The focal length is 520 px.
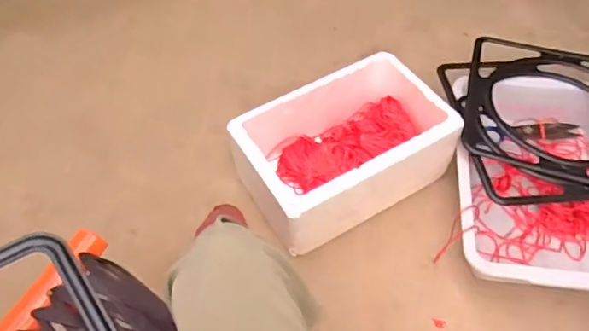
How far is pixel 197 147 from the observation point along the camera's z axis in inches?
39.35

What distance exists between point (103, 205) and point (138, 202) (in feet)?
0.27

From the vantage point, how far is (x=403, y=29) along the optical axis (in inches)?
49.86

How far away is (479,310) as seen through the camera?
2.642 ft

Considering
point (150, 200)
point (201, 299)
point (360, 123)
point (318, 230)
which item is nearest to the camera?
point (201, 299)

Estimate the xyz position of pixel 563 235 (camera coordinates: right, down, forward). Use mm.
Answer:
(454, 117, 879)

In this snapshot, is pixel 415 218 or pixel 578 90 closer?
pixel 415 218

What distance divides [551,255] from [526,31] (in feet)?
2.05

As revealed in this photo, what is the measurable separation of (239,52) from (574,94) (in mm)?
733

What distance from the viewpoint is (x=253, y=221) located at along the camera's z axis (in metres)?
0.94

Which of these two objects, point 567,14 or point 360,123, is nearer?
point 360,123

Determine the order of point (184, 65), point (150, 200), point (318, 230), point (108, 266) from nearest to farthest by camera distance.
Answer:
1. point (108, 266)
2. point (318, 230)
3. point (150, 200)
4. point (184, 65)

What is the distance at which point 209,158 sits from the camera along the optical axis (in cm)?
99.2

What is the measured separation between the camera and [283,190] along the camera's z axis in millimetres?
812

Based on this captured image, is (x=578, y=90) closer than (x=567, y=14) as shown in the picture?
Yes

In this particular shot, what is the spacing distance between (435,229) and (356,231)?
0.440 ft

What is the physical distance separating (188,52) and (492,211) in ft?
2.57

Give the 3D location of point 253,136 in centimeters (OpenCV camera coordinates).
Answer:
(-6.9, -4.9, 89.2)

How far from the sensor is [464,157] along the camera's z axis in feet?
2.88

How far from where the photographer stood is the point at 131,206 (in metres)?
1.04

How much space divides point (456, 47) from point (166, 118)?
2.241ft

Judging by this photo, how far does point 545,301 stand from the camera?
31.83 inches

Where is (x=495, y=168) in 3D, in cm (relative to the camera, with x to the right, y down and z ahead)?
(36.4, 0.5, 94.5)
